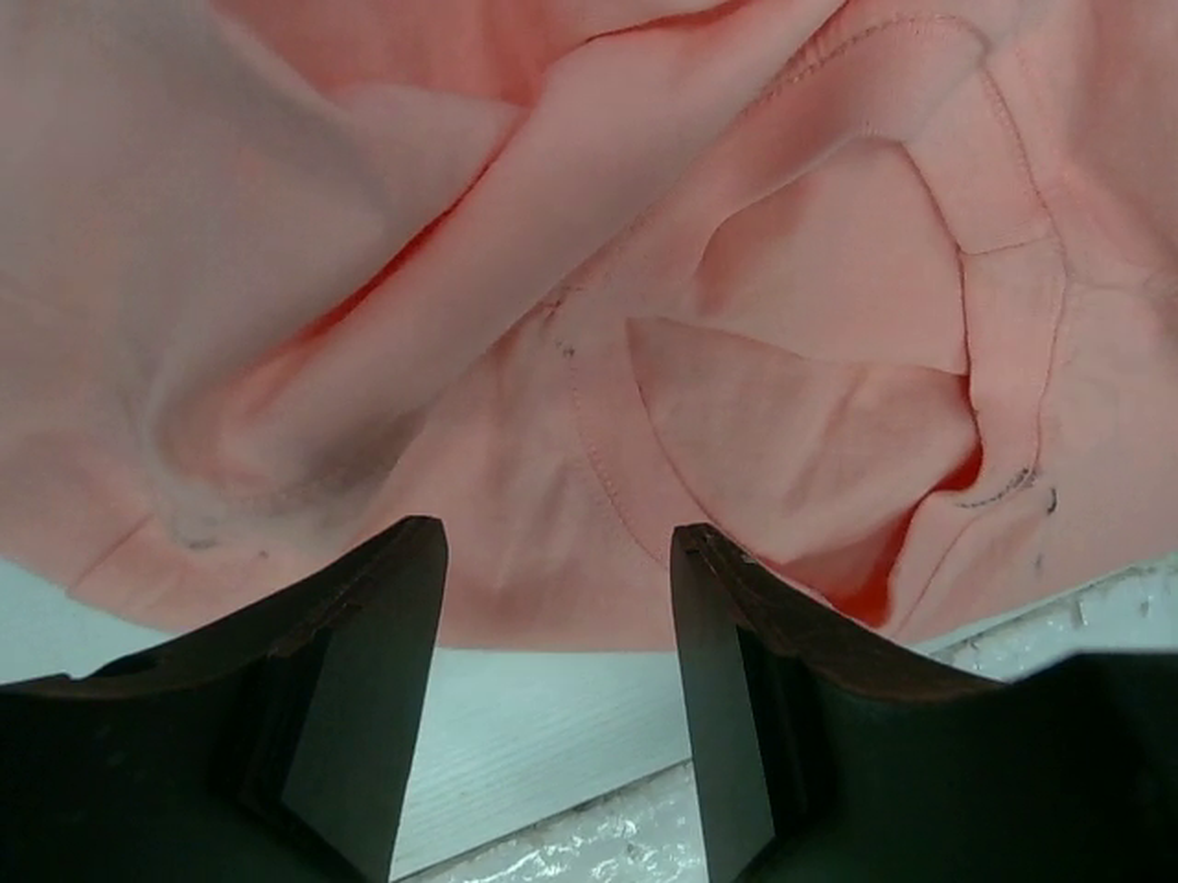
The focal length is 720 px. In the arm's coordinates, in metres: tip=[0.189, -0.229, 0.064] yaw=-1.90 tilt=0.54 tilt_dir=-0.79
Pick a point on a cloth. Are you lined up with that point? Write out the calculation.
Cloth: at (562, 276)
Going straight down, the gripper lands at: (519, 454)
Gap right in the picture ~ 0.002 m
Gap up in the picture ~ 0.053 m
Picture right, in the arm's axes = (cos(yaw), sin(yaw)) = (cos(-1.90), sin(-1.90)) = (-0.323, -0.946)
Picture up, in the arm's axes = (-sin(yaw), cos(yaw)) = (0.946, -0.323)
Move = gap right * picture right + gap up * picture up = 0.002 * (-0.323, -0.946) + 0.053 * (0.946, -0.323) = (0.049, -0.019) m
Target = tip + move = (0.189, -0.229) + (0.049, -0.019) = (0.238, -0.248) m
Distance to move = sqrt(0.049**2 + (-0.019)**2) = 0.053 m
Lined up (within 0.02 m)? 0.053 >= 0.02, so no
